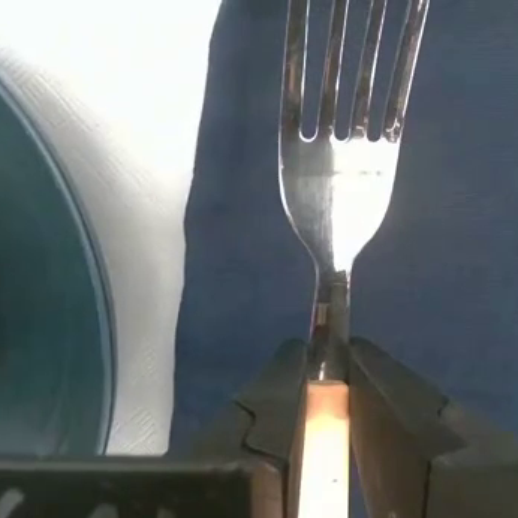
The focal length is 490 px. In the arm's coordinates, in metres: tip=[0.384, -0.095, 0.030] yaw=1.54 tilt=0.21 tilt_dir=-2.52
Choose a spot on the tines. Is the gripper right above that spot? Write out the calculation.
Tines: pixel (369, 69)
Where the gripper would land: (327, 312)
Gap right in the image ≈ 0.009 m
Gap up in the image ≈ 0.063 m
Image right, in the arm's axes = (cos(yaw), sin(yaw)) = (cos(1.54), sin(1.54)) = (0.031, 1.000)
Image up, in the arm's axes = (-sin(yaw), cos(yaw)) = (-1.000, 0.031)
Move = gap right × image right + gap up × image up = 0.009 × (0.031, 1.000) + 0.063 × (-1.000, 0.031) = (-0.063, 0.011) m
New position = tip + move = (0.384, -0.095) + (-0.063, 0.011) = (0.321, -0.084) m
Length of the move = √((-0.063)² + 0.011²) = 0.064 m
Lined up (within 0.02 m)? 0.064 ≥ 0.02, so no
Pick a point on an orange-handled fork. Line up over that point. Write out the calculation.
Orange-handled fork: pixel (348, 135)
Where the gripper would land: (327, 312)
Gap right in the image ≈ 0.005 m
Gap up in the image ≈ 0.048 m
Image right, in the arm's axes = (cos(yaw), sin(yaw)) = (cos(1.54), sin(1.54)) = (0.031, 1.000)
Image up, in the arm's axes = (-sin(yaw), cos(yaw)) = (-1.000, 0.031)
Move = gap right × image right + gap up × image up = 0.005 × (0.031, 1.000) + 0.048 × (-1.000, 0.031) = (-0.048, 0.006) m
New position = tip + move = (0.384, -0.095) + (-0.048, 0.006) = (0.336, -0.089) m
Length of the move = √((-0.048)² + 0.006²) = 0.048 m
Lined up to begin with (within 0.02 m)? 0.048 ≥ 0.02, so no
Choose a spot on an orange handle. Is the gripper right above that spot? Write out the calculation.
Orange handle: pixel (322, 412)
Where the gripper would land: (327, 312)
Gap right in the image ≈ 0.001 m
Gap up in the image ≈ -0.004 m
Image right, in the arm's axes = (cos(yaw), sin(yaw)) = (cos(1.54), sin(1.54)) = (0.031, 1.000)
Image up, in the arm's axes = (-sin(yaw), cos(yaw)) = (-1.000, 0.031)
Move = gap right × image right + gap up × image up = 0.001 × (0.031, 1.000) + (-0.004) × (-1.000, 0.031) = (0.004, 0.001) m
New position = tip + move = (0.384, -0.095) + (0.004, 0.001) = (0.388, -0.094) m
Length of the move = √(0.004² + 0.001²) = 0.004 m
Lined up (within 0.02 m)? 0.004 < 0.02, so yes
